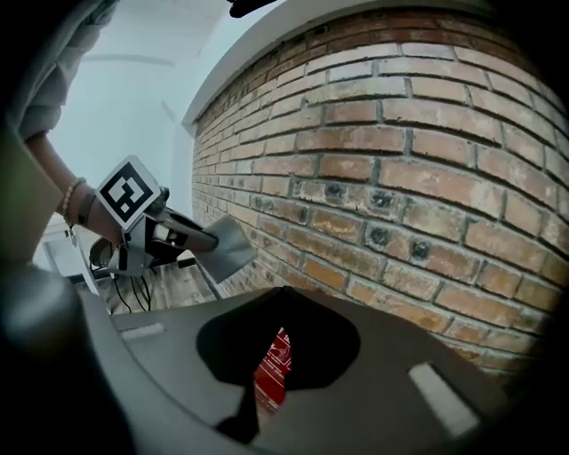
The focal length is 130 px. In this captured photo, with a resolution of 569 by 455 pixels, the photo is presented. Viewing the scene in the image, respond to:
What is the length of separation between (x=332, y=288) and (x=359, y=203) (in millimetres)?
206

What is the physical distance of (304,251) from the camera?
1.105 ft

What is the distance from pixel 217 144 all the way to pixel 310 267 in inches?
30.00

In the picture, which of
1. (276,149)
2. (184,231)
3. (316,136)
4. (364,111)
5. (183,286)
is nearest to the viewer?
(184,231)

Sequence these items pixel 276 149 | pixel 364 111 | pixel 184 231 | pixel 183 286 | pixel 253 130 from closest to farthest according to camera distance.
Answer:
pixel 184 231 → pixel 364 111 → pixel 276 149 → pixel 253 130 → pixel 183 286

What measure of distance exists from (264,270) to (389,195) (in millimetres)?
428

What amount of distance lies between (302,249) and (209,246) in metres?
0.218

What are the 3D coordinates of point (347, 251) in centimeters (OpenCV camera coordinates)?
(13.1, 6.1, 26.2)

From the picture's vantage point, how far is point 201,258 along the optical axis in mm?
212

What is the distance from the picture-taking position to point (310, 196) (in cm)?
30.5

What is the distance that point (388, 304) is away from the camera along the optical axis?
0.676 ft

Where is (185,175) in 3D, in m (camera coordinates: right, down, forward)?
(-0.918, -0.437, 1.038)

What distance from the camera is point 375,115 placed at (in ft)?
0.602

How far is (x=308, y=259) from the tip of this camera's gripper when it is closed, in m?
0.237

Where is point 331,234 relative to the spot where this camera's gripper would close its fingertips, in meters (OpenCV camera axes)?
(0.108, -0.028, 0.176)

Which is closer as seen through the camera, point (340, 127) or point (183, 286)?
point (340, 127)

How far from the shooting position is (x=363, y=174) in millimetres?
223

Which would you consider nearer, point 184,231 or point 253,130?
point 184,231

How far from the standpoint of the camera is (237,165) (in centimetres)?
50.1

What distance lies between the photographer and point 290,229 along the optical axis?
0.358 metres

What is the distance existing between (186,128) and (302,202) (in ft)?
4.583

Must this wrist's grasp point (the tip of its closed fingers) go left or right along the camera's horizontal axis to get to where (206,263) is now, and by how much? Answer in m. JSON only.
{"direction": "left", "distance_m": 0.132}

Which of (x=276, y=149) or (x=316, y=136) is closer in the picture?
(x=316, y=136)

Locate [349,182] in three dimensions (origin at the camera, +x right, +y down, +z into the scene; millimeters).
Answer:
(128, -79, 242)

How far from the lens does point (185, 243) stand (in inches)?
6.83

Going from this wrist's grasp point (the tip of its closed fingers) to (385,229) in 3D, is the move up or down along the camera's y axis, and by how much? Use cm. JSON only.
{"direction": "up", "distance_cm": 4.0}

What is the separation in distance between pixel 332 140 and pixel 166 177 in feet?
4.503
